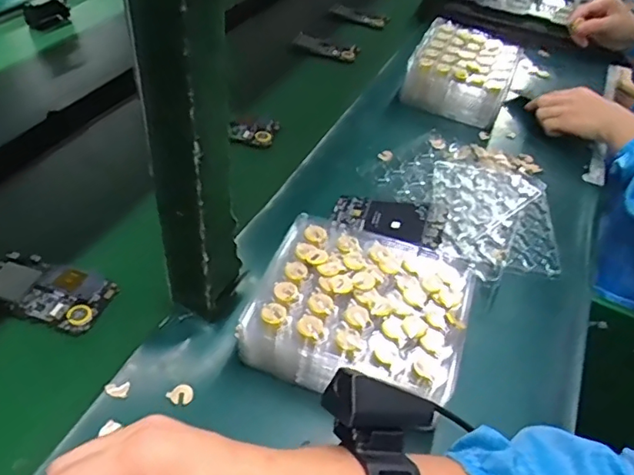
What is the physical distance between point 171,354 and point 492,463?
269mm

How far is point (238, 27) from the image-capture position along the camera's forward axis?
4.574 ft

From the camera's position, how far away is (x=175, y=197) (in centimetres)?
40.0

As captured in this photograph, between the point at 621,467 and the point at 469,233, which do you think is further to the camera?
the point at 469,233

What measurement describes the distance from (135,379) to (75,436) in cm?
5.9

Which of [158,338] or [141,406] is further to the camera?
[158,338]

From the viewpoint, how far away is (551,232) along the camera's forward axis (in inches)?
24.52

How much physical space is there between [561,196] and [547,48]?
1.424ft

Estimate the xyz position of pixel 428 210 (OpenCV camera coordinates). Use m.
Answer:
(0.123, -0.029, 0.599)

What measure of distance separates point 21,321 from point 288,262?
0.249 meters

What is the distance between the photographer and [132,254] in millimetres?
571

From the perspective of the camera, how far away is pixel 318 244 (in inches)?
19.75

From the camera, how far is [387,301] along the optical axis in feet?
1.494

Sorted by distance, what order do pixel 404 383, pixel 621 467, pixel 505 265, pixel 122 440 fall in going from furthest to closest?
pixel 505 265, pixel 404 383, pixel 621 467, pixel 122 440

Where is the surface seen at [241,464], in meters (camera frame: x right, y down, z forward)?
(-0.041, 0.123, 0.295)

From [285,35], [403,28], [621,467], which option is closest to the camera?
[621,467]

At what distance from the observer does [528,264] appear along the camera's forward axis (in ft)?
1.936

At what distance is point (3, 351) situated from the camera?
0.480m

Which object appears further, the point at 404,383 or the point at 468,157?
the point at 468,157

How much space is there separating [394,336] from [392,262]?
7.6 cm

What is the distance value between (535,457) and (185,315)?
0.299 metres

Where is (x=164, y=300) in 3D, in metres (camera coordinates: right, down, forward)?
(-0.139, 0.058, 0.496)

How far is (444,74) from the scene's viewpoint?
2.511 ft
